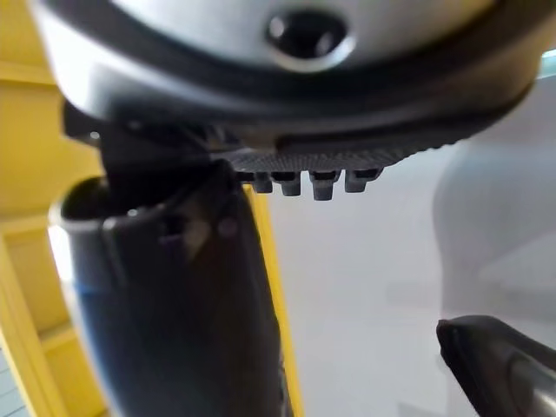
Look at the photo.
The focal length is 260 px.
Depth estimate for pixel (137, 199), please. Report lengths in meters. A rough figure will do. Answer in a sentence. Relative to the camera, pixel (137, 199) sits at a depth of 0.05 meters.
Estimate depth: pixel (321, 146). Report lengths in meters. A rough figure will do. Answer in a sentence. The depth of pixel (321, 146) is 0.06 meters.
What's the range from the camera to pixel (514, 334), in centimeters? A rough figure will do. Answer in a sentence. From the viewpoint of this photo, pixel (514, 334) is 11 centimeters away.
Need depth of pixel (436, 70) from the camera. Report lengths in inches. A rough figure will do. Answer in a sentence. Relative to the camera, pixel (436, 70) sits at a depth of 2 inches.
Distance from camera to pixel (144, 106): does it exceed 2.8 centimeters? yes
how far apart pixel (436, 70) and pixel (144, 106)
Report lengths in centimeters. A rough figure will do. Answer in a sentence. The real-world distance between pixel (436, 70) and pixel (144, 106) is approximately 6 centimeters.
